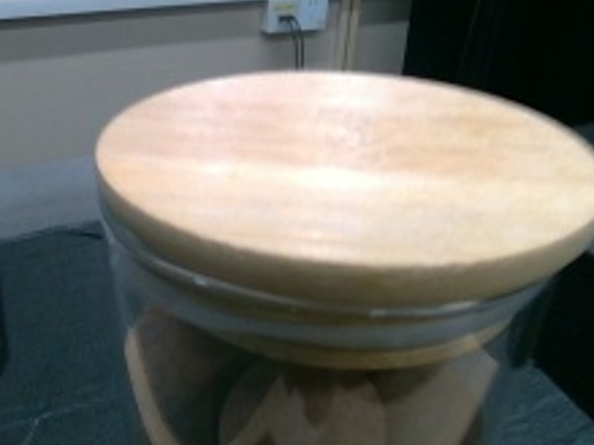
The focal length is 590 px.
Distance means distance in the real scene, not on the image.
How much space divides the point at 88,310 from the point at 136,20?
1.043 metres

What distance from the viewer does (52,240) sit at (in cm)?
57.2

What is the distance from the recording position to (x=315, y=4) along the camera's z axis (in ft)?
5.128

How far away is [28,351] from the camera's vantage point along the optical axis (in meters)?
0.432

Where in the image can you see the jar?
[348, 302]

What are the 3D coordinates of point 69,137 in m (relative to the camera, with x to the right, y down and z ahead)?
(-0.559, -0.211, 1.380)

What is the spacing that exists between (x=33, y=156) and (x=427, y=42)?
0.994 metres

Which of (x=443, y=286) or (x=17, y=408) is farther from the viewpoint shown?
(x=17, y=408)

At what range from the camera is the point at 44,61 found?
1.271 metres

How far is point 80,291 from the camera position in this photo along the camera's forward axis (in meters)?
0.503

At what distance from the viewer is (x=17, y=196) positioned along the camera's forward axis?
174.2 centimetres

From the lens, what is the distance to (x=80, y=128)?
138.6 cm

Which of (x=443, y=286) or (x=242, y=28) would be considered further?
(x=242, y=28)

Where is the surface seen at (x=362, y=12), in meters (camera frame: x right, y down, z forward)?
(0.174, -0.584, 1.677)

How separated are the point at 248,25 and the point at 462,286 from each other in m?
1.536

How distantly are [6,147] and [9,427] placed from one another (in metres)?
1.113

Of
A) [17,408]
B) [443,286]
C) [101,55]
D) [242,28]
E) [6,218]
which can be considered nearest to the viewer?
[443,286]

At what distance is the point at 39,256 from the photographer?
0.544 meters
